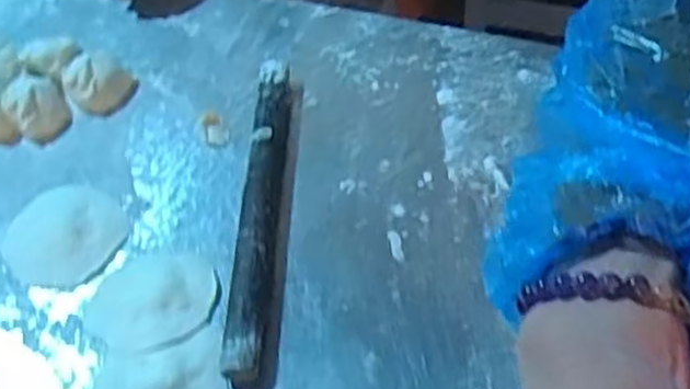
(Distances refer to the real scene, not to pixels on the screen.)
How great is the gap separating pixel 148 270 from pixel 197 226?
0.184 feet

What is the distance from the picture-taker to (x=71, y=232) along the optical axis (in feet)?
2.085

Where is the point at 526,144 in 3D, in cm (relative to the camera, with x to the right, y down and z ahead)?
(15.1, -4.2, 68.5)

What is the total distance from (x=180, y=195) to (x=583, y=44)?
397 mm

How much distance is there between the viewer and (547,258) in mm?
330

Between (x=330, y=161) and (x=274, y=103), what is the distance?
6.9 cm

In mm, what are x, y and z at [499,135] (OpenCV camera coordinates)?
(130, -50, 691)

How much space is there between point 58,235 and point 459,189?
0.320 m

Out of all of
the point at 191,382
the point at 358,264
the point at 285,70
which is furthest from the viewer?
the point at 285,70

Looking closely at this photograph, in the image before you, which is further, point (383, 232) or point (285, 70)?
point (285, 70)

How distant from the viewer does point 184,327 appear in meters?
0.589

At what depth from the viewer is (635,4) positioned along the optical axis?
0.355m

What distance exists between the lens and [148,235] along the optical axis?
25.51 inches

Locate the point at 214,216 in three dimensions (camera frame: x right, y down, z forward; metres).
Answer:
(-0.106, 0.018, 0.659)

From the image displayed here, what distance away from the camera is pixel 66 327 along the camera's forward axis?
598 mm

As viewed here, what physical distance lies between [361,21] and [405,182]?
19.4 centimetres

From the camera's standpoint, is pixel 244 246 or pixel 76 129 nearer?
pixel 244 246

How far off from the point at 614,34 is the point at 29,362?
1.496 feet

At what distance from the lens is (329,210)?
0.653 meters

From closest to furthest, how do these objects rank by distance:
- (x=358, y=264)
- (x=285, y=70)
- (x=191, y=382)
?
(x=191, y=382)
(x=358, y=264)
(x=285, y=70)

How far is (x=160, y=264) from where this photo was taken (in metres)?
0.625

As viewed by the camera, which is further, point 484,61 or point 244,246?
point 484,61

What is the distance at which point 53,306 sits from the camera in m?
0.612
